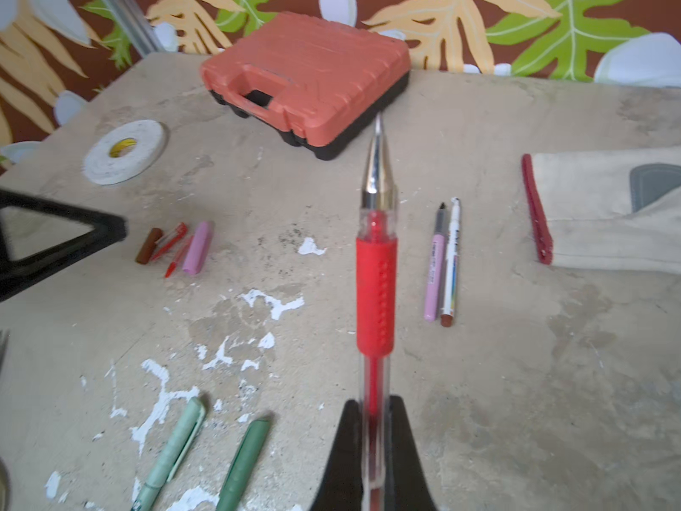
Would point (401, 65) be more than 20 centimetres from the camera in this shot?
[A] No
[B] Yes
B

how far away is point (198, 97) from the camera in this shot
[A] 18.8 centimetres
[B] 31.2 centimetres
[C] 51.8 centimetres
C

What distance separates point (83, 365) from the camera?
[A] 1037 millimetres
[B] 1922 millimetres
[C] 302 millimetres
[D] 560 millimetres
C

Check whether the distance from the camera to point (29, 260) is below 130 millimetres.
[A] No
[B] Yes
A

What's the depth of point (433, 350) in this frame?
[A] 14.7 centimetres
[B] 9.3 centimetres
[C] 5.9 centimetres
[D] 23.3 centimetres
D

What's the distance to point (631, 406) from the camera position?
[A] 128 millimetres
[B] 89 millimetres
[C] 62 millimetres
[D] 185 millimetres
D

